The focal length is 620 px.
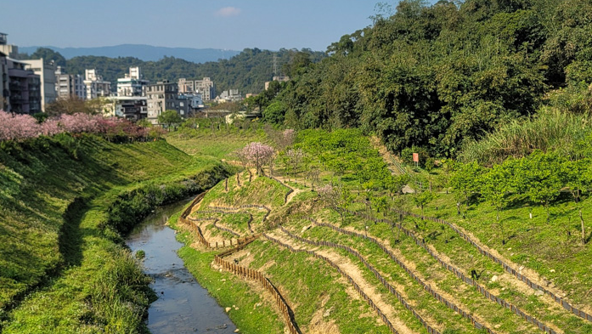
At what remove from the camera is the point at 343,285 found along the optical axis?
28.4 meters

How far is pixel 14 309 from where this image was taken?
2650 centimetres

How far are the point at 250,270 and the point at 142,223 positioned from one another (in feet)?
75.8

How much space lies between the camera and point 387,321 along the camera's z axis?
78.1 ft

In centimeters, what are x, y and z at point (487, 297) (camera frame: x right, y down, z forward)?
(671, 458, 2321)

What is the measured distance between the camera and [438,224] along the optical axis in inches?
1197

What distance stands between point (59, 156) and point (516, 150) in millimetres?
43724

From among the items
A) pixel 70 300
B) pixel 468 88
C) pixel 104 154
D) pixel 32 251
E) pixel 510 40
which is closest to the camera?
pixel 70 300

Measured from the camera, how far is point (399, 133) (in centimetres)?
5242

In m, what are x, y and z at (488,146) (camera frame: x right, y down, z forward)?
(11.73, -1.31, 39.62)

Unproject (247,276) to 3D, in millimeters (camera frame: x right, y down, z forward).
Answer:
(-2764, 6127, 35036)

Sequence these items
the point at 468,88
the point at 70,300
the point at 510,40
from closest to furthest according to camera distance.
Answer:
1. the point at 70,300
2. the point at 468,88
3. the point at 510,40

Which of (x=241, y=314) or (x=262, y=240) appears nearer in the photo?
(x=241, y=314)

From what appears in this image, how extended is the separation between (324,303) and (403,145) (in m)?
26.7

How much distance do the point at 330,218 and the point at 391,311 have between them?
12.9 metres

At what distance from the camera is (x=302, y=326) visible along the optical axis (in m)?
27.6

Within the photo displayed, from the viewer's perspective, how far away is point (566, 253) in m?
23.5

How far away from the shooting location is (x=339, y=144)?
5559 cm

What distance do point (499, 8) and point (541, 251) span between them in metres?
56.2

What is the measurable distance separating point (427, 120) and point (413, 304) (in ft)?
97.0

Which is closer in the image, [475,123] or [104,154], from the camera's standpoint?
[475,123]

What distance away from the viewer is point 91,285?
31088 millimetres

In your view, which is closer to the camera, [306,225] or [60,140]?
[306,225]
